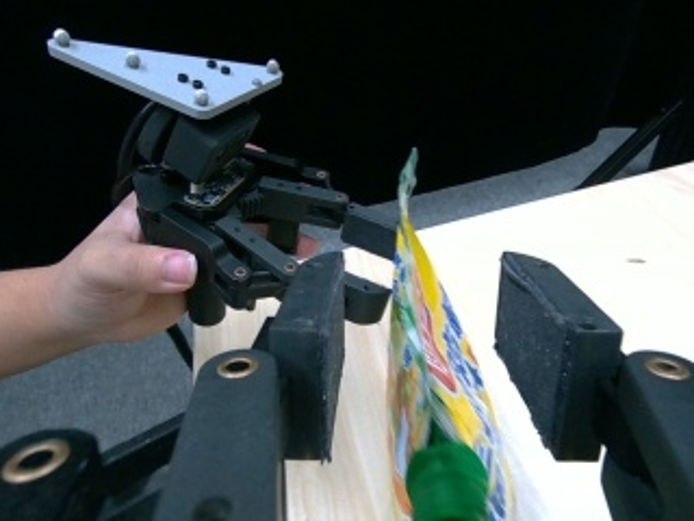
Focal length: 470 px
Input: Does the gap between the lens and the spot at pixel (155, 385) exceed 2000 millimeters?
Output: no
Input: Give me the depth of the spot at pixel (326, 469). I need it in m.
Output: 0.300
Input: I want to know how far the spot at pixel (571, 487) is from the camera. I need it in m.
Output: 0.269
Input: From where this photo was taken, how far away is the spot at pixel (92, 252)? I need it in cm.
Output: 23.7
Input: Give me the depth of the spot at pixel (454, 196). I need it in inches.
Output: 55.8
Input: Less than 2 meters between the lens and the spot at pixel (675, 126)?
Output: yes
